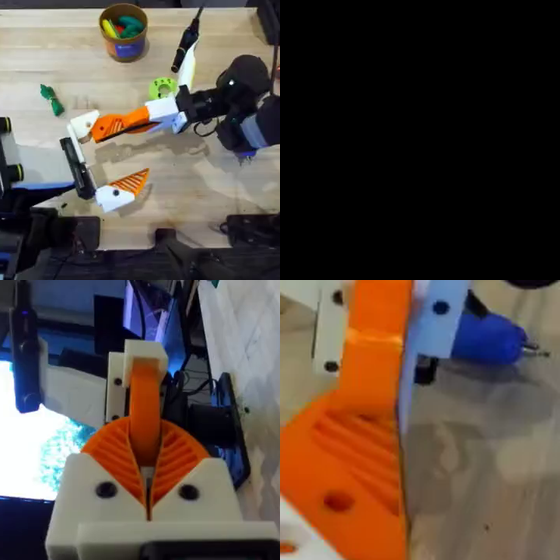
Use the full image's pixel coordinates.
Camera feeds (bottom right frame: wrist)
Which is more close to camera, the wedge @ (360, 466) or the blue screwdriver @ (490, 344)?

wedge

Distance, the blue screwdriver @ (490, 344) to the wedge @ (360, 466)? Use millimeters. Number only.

337

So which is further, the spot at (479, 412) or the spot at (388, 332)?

spot at (479, 412)

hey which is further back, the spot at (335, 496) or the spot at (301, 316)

spot at (301, 316)

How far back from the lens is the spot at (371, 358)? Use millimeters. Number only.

180

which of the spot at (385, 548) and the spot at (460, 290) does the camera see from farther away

spot at (460, 290)

